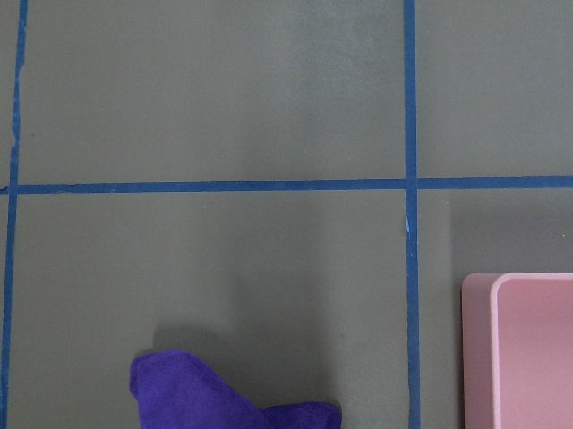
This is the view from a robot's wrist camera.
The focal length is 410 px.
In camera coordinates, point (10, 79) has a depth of 17 inches.
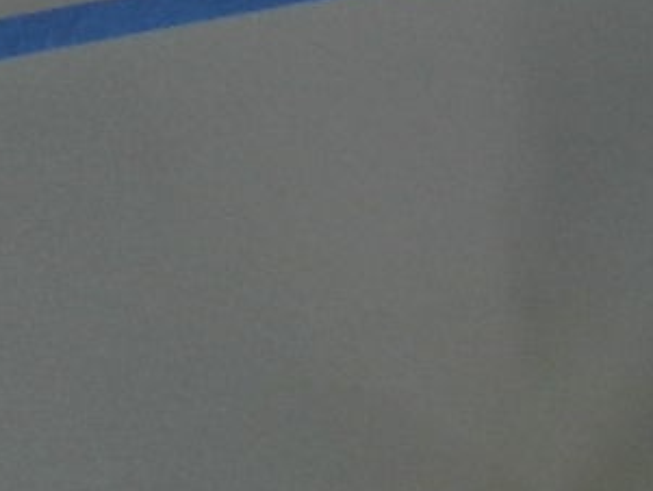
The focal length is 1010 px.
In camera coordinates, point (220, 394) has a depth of 9 inches.
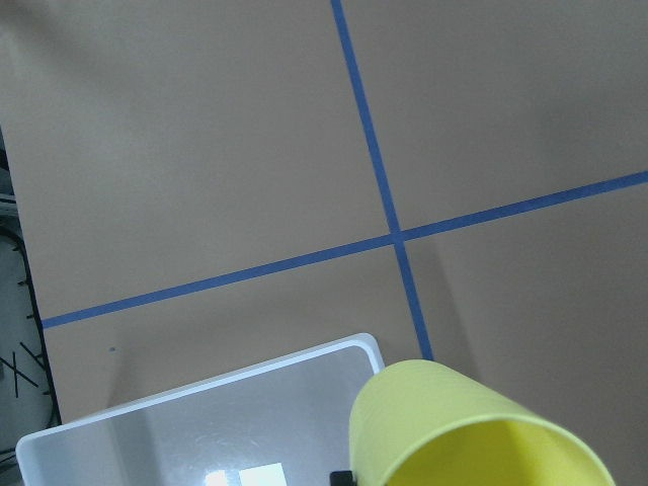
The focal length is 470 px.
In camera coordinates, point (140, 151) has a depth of 19 inches.
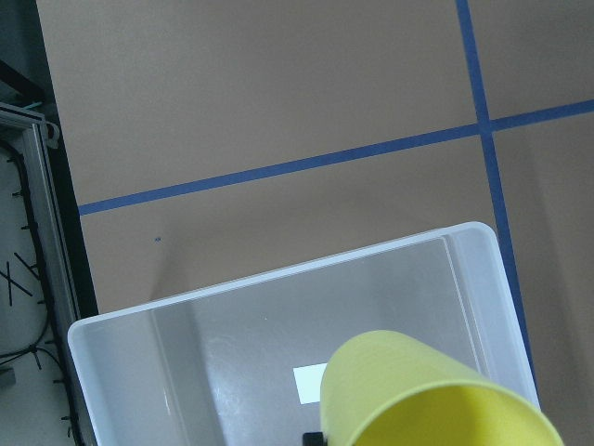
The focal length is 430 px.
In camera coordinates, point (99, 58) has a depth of 17 inches.
